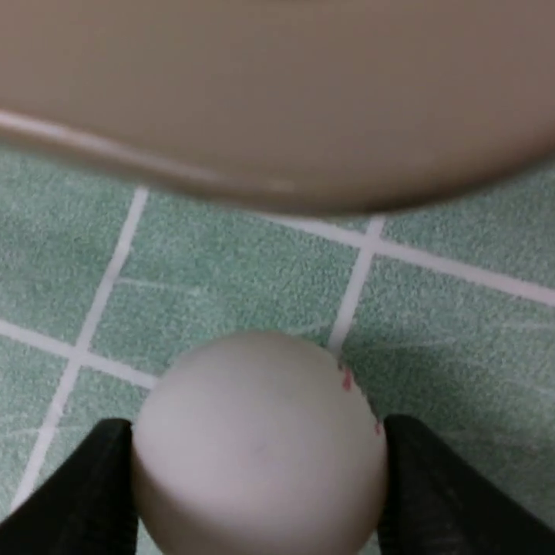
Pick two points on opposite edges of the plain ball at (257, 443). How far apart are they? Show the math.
True size ≈ 3.7 cm
Edge pixels: (133, 443), (385, 443)
Size in the image = 385 − 133 = 252 px
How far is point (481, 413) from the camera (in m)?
0.12
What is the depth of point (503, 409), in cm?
12.0
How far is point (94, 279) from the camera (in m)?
0.14
